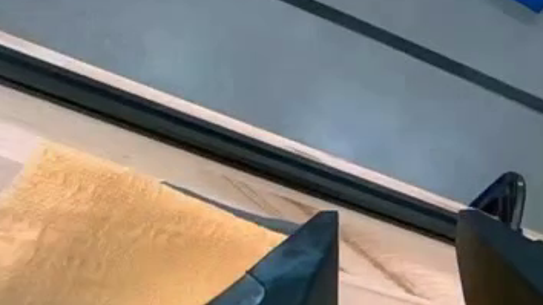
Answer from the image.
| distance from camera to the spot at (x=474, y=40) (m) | 1.84 |
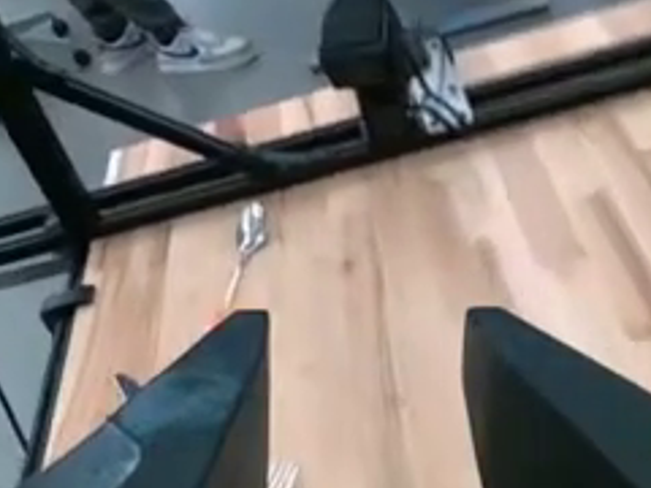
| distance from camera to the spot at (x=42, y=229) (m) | 1.02 |
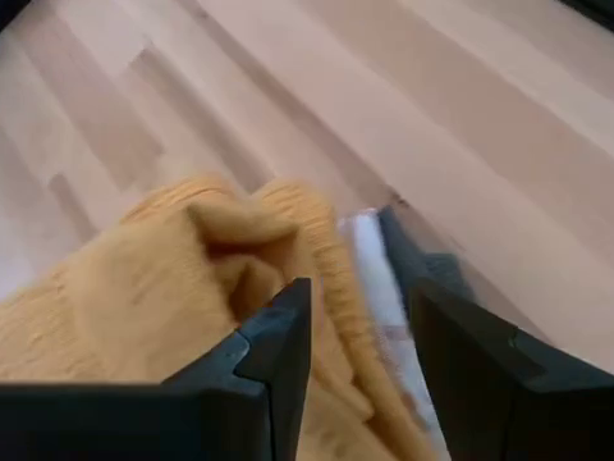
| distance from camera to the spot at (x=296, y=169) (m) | 0.26 |
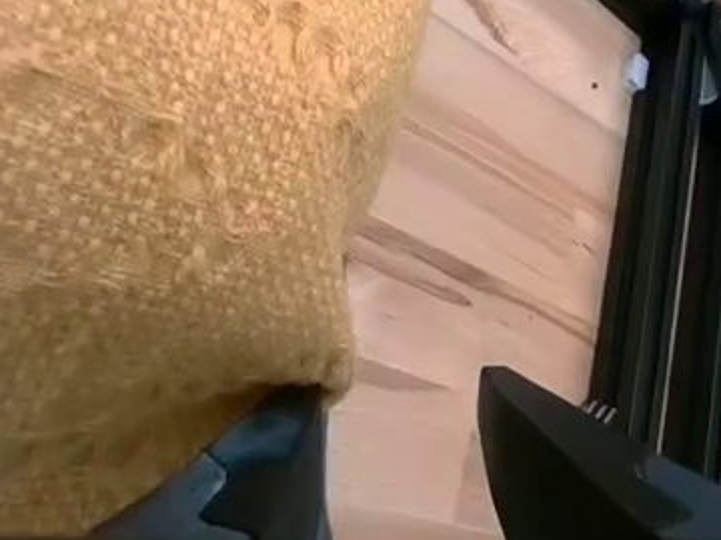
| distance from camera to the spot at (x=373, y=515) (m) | 0.20 |
